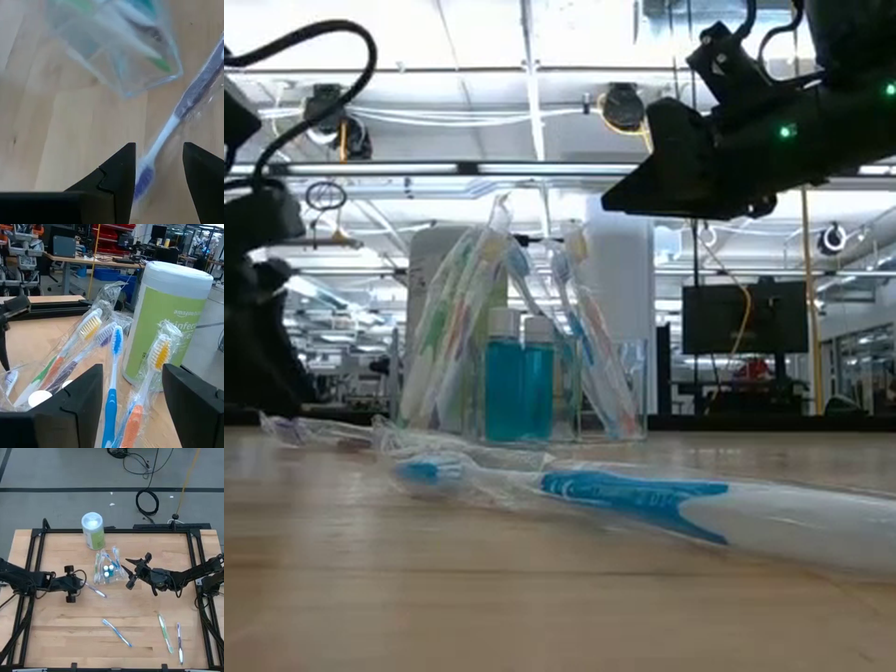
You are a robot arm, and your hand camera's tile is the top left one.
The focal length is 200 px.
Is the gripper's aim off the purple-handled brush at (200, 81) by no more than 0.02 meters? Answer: nope
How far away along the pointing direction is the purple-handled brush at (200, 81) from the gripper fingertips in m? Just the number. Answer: 0.047
